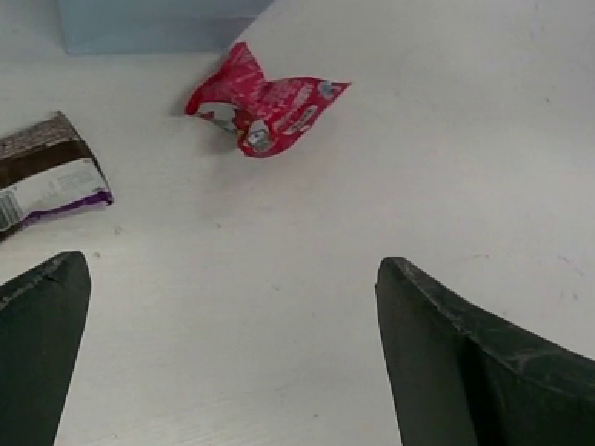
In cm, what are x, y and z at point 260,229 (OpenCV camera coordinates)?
(-2.5, 0.4, 40.5)

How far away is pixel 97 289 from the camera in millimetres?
338

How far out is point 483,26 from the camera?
0.586 meters

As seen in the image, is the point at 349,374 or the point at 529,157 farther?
the point at 529,157

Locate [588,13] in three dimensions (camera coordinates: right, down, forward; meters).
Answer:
(0.329, -0.239, 0.698)

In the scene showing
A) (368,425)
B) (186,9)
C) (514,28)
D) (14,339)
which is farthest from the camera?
(514,28)

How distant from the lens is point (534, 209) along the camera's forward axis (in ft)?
1.859

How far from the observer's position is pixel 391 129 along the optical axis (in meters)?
0.489

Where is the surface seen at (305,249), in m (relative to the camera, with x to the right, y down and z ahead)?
(0.005, 0.018, 0.421)

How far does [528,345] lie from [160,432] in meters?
0.291

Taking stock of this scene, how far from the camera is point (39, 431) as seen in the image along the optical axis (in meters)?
0.116

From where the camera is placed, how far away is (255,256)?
0.398 meters

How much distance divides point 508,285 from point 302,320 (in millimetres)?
210

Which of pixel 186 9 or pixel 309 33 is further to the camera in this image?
pixel 309 33

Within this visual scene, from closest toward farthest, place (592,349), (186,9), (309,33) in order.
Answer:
1. (186,9)
2. (309,33)
3. (592,349)

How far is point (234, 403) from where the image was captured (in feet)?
1.212

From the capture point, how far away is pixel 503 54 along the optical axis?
0.594 m

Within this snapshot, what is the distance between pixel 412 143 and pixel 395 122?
0.074 feet

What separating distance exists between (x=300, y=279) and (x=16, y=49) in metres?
0.230

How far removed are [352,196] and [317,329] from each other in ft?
0.342

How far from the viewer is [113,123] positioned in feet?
1.189

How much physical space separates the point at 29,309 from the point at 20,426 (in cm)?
2.1

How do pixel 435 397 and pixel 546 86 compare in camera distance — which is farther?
pixel 546 86
